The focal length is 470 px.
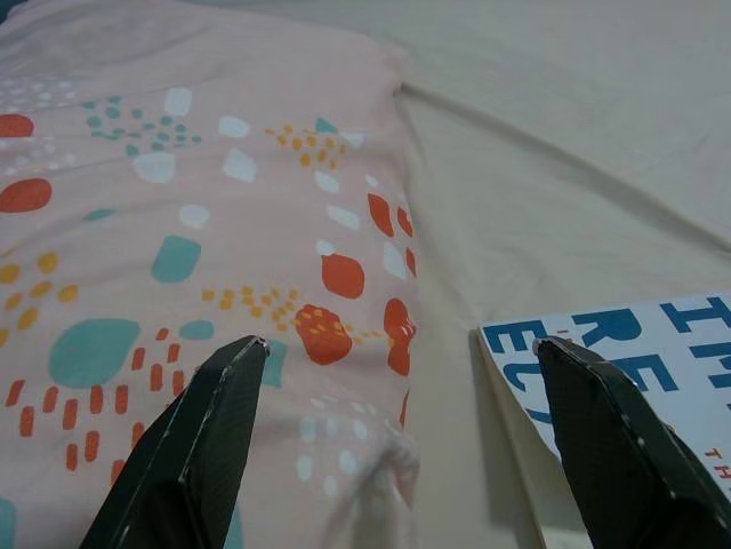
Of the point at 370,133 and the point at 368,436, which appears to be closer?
the point at 368,436

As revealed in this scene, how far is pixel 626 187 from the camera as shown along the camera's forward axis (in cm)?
43.8

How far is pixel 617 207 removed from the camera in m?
0.421

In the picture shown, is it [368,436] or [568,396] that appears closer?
[568,396]

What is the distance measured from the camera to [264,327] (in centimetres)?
19.0

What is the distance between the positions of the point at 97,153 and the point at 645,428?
25.5 cm

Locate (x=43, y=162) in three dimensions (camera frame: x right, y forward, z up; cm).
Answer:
(-15.3, 21.9, 5.3)

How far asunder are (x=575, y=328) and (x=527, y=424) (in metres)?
0.078

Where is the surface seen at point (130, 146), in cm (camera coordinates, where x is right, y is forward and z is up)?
(-12.5, 24.5, 6.7)

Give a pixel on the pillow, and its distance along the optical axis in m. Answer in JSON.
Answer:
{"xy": [170, 229], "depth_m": 0.210}

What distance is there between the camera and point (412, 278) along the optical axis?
0.991 feet

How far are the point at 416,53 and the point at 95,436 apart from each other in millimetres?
639

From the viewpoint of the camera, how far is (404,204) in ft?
1.184

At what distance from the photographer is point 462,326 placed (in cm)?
33.8

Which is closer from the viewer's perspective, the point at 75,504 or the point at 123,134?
the point at 75,504

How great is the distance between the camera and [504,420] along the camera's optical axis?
0.291 m

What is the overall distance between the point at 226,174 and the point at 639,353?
0.274 meters

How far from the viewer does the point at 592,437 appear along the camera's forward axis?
8.5cm
